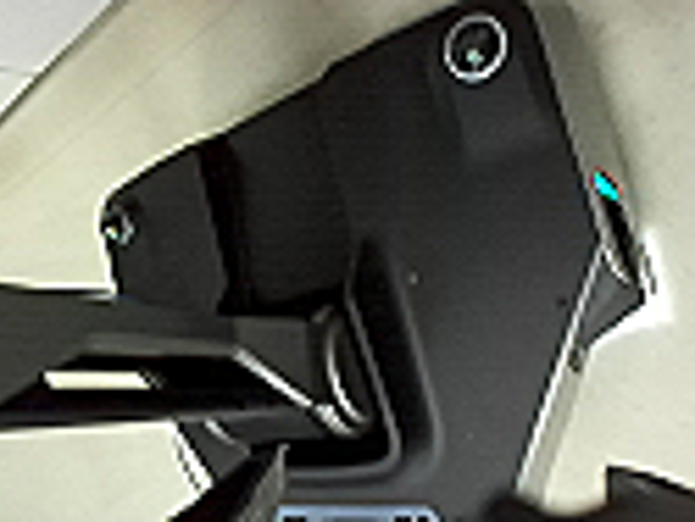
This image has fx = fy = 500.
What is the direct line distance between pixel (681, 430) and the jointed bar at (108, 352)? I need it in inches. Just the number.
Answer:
28.3
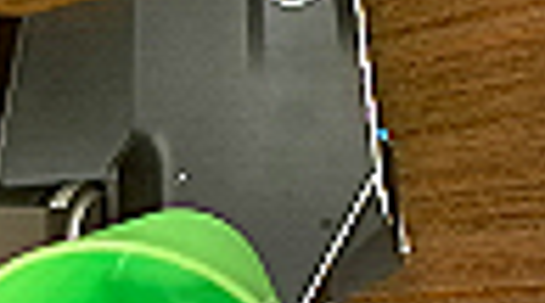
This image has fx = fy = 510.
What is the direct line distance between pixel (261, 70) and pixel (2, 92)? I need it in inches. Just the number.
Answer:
12.7
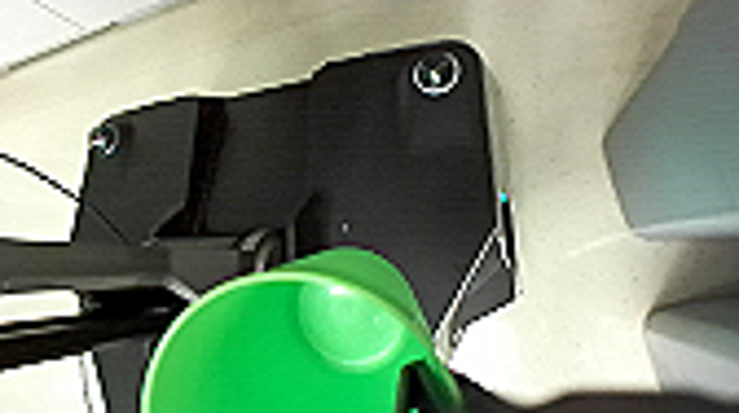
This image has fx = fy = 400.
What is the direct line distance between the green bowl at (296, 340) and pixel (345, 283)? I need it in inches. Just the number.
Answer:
2.8
